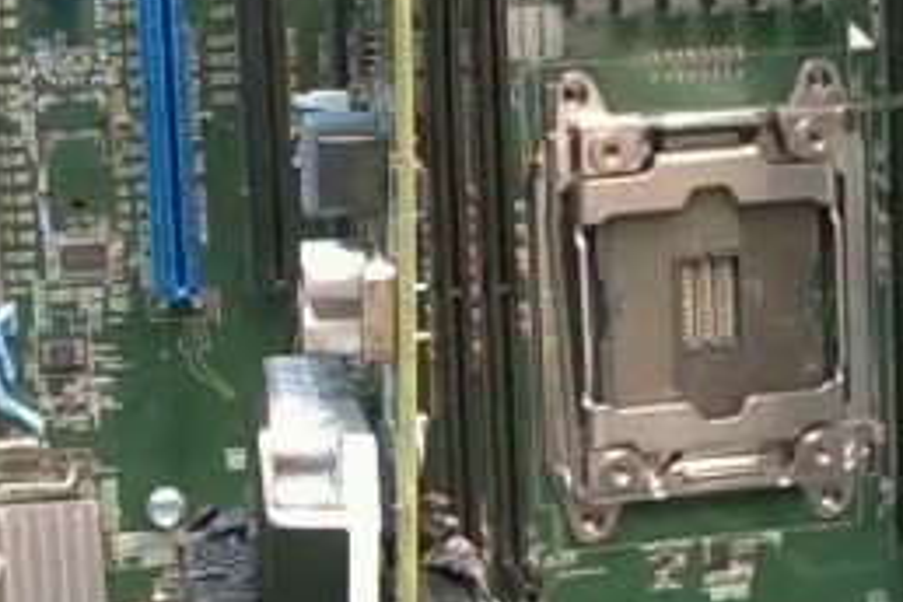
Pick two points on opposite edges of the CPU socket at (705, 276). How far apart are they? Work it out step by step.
True span ≈ 8.3 cm
Endpoints: (696, 113), (717, 490)
Span in pixels = √((717 - 696)² + (490 - 113)²) = 378 px
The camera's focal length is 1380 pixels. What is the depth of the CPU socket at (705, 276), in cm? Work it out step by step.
Distance from the camera = focal length · true span / span in pixels = 1380 · 8.3 / 378 = 30.3 cm
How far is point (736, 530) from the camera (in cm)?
30.8
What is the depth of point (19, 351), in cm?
28.8
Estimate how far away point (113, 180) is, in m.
0.289
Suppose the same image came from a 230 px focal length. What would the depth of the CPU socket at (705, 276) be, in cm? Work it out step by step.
Distance from the camera = focal length · true span / span in pixels = 230 · 8.3 / 378 = 5.1 cm
